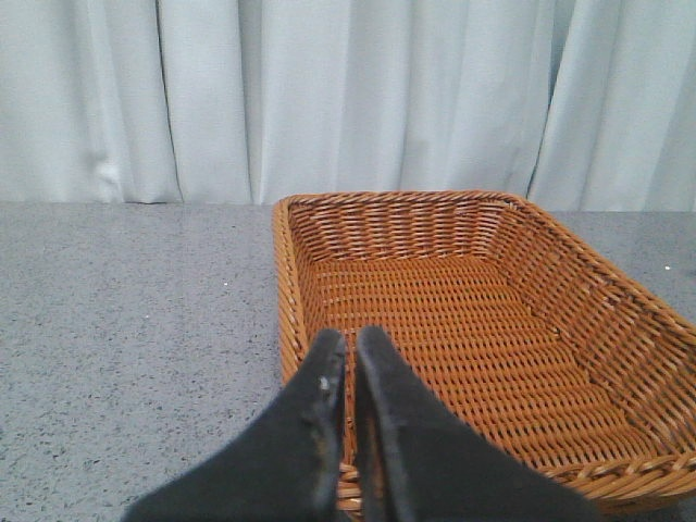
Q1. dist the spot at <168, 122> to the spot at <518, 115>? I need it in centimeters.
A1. 39.4 cm.

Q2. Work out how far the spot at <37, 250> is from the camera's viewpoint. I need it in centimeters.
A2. 50.8 cm.

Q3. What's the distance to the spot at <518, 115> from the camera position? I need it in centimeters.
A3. 61.8 cm.

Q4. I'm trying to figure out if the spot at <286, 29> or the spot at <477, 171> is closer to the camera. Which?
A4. The spot at <286, 29>.

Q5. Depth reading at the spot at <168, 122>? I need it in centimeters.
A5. 59.1 cm.

